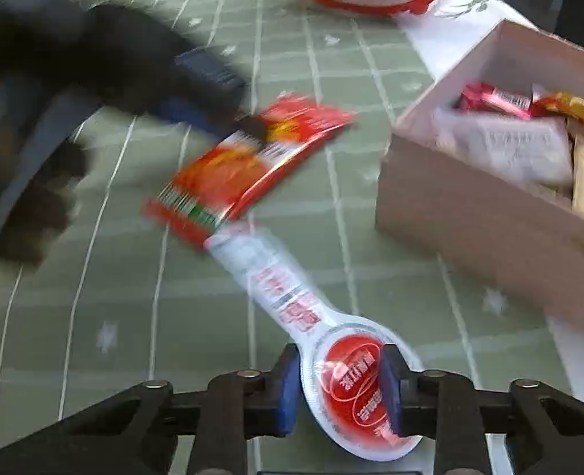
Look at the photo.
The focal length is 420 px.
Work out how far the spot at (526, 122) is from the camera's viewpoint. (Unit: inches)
8.2 in

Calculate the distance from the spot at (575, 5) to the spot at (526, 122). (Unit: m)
2.253 m

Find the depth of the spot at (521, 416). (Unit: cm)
6.8 cm

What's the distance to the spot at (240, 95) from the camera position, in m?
0.178 m

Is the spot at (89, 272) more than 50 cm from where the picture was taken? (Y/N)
N

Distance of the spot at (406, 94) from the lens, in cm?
31.0 cm

